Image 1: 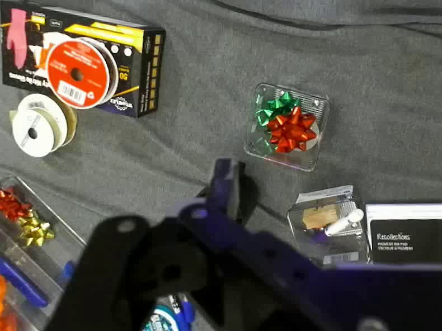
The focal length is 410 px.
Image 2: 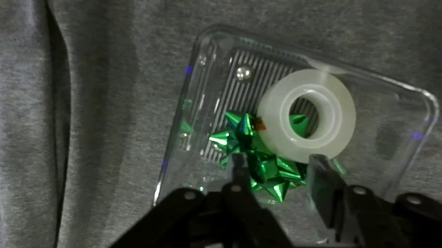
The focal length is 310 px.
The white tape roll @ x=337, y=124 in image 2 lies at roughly 18.2 centimeters from the camera.
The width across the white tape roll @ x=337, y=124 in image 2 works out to 5.8 centimeters.
